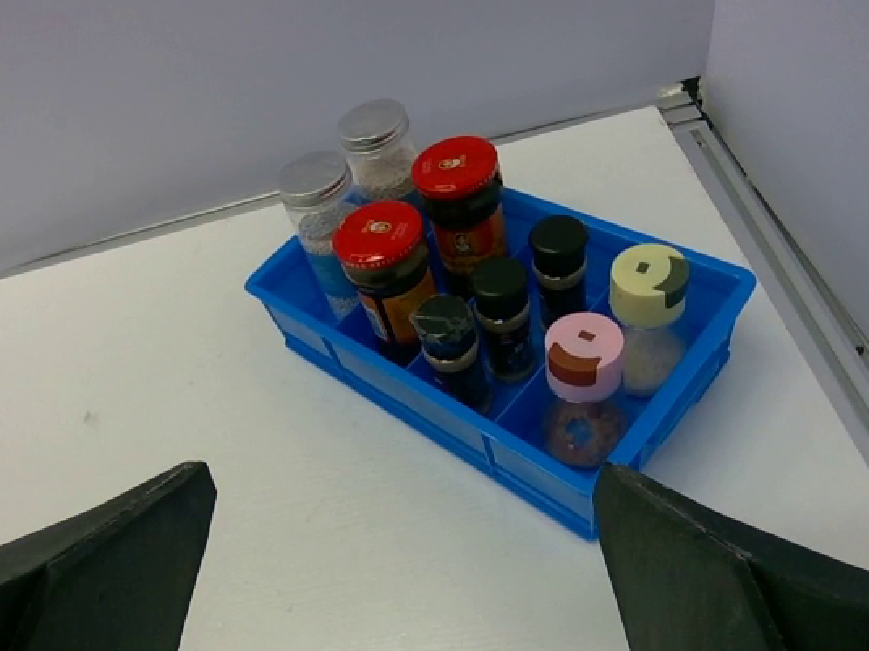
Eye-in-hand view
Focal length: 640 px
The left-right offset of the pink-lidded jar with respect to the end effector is 0.109 meters to the right.
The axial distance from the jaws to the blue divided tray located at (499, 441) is 0.150 meters.
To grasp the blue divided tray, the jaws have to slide right.
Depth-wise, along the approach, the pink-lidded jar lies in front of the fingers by 0.190 meters.
